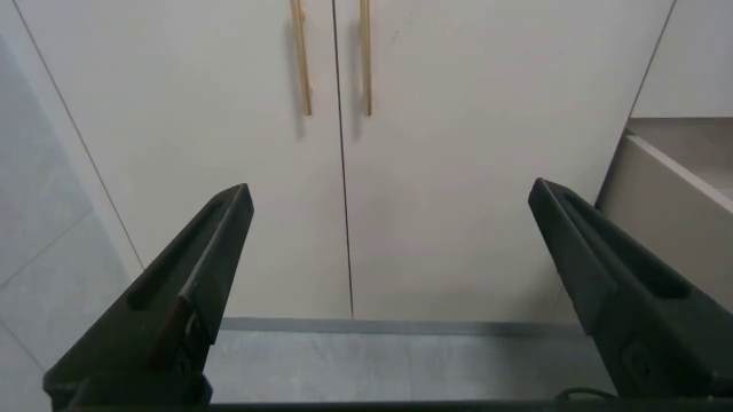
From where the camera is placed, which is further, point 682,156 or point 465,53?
point 682,156

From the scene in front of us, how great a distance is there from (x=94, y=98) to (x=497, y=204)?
585 mm

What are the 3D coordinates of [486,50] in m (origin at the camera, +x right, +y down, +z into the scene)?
(0.143, -0.192, 0.449)

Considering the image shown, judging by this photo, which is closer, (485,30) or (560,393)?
(485,30)

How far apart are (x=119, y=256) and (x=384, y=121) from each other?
51.8 cm

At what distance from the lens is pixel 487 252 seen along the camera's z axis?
24.61 inches

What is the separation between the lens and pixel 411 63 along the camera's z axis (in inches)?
18.09

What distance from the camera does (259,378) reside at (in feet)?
2.477

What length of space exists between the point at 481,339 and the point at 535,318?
13.6 centimetres

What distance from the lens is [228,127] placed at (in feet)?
1.684

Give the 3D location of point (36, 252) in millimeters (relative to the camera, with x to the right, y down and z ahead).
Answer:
(-455, 56, 511)

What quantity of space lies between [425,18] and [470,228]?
1.033 feet

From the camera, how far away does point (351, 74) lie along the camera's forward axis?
0.469m

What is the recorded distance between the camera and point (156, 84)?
48.3 cm

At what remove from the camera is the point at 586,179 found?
543 millimetres

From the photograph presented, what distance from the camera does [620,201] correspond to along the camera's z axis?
1.741ft

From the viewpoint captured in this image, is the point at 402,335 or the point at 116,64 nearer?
the point at 116,64
